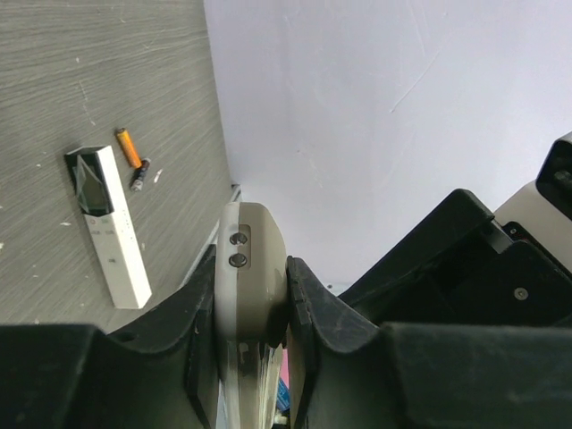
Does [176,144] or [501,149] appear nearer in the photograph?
[176,144]

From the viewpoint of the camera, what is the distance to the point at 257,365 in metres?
0.107

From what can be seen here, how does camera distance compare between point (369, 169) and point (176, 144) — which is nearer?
point (176, 144)

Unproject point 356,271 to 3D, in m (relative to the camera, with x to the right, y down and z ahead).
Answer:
(0.153, 0.125, 0.864)

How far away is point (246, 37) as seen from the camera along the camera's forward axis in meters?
0.652

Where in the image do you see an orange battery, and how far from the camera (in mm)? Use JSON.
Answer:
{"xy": [128, 147], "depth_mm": 372}

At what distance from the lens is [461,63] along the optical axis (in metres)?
0.656

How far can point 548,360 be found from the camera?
34 mm

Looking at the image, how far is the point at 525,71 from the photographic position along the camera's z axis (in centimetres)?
65.4

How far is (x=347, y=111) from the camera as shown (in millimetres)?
702

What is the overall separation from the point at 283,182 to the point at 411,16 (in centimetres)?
35.8

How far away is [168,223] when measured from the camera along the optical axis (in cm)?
47.5

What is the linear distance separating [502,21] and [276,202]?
1.593 feet

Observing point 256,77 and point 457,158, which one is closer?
point 256,77

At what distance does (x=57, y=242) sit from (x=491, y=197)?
0.744 meters

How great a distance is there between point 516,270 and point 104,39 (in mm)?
371

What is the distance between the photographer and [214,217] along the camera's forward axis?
2.151ft

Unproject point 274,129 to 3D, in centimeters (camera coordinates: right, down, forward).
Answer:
(-2.2, -16.0, 72.5)

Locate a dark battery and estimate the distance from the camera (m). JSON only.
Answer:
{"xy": [139, 174], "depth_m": 0.397}

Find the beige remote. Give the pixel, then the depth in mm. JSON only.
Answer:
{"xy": [245, 259], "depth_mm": 110}
